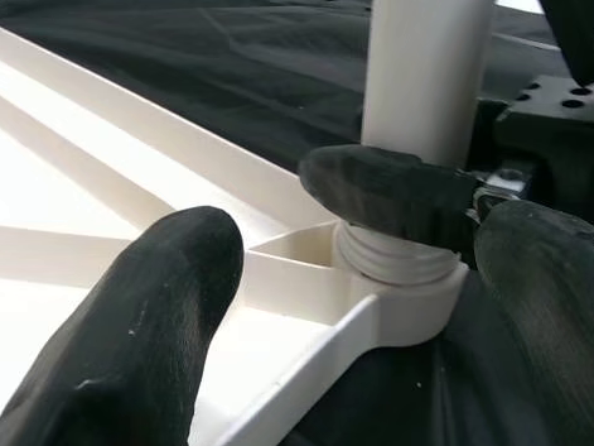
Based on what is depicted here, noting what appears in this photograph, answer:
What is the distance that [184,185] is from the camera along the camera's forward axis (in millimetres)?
246

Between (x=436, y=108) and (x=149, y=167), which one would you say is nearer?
(x=436, y=108)

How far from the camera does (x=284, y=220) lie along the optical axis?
0.727ft

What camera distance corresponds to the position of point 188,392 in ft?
0.24

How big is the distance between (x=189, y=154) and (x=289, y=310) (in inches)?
4.38

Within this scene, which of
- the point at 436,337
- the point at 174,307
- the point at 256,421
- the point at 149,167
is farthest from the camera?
the point at 149,167

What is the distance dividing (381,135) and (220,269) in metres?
0.08

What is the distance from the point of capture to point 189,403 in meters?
0.07

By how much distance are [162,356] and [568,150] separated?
0.11 metres

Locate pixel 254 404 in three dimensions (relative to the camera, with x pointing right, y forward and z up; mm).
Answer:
(-10, 121, -42)

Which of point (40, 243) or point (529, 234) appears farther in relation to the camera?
point (40, 243)

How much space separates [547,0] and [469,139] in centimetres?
4.5

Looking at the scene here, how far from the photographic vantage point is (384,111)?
149 mm

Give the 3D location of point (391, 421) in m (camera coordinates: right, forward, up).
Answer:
(0.029, 0.157, -0.060)

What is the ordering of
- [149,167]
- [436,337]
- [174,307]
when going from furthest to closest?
[149,167]
[436,337]
[174,307]

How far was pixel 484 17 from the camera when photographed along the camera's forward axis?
0.13 metres

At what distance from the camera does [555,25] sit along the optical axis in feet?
0.39

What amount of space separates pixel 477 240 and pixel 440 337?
0.303 feet

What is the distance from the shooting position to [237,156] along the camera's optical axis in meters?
0.23

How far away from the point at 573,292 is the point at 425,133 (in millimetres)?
87

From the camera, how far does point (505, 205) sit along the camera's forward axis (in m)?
0.09

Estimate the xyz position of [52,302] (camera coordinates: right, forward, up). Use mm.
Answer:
(-87, 185, -28)

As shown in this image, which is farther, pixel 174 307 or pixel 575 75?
pixel 575 75
